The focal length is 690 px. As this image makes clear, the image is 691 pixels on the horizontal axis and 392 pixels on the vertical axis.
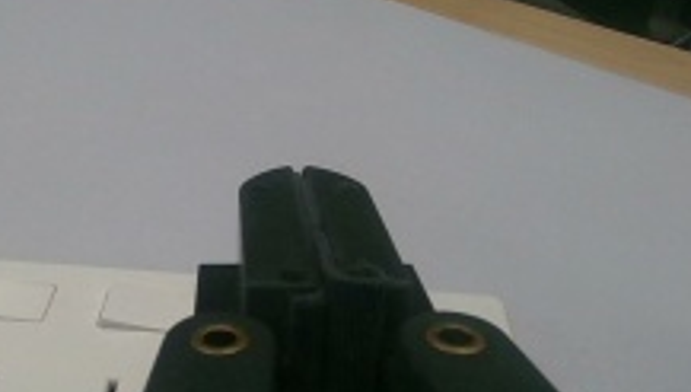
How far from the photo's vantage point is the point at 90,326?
172 millimetres

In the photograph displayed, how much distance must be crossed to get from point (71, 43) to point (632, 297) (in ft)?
0.915

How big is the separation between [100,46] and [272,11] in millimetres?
103

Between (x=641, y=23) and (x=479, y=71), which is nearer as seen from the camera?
(x=479, y=71)

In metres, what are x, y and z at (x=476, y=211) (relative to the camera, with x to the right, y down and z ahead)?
(0.046, 0.006, 0.267)

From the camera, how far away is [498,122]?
31.9 centimetres

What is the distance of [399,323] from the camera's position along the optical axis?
0.252 feet

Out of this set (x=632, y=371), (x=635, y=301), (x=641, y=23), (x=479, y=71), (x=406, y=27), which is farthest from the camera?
(x=641, y=23)

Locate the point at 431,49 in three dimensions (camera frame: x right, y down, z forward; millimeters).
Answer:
(43, -76, 371)

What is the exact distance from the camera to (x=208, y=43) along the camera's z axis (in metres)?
0.356

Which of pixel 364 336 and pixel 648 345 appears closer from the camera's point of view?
pixel 364 336

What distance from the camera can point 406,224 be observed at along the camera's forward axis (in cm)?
25.7

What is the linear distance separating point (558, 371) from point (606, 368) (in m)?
0.014

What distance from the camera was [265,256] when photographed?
0.264 ft

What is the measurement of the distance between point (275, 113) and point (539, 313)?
0.140 meters

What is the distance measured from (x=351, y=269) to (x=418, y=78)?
0.277m

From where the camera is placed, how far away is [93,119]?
0.950 feet

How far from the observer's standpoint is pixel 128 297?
0.589 ft

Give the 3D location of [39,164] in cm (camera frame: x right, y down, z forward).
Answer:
(-12.2, -1.3, 26.1)

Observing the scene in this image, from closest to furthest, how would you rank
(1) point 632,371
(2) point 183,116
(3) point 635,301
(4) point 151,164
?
(1) point 632,371 < (3) point 635,301 < (4) point 151,164 < (2) point 183,116

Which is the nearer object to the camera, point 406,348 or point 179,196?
point 406,348

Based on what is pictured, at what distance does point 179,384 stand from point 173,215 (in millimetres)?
189

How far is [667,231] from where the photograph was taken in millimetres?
270
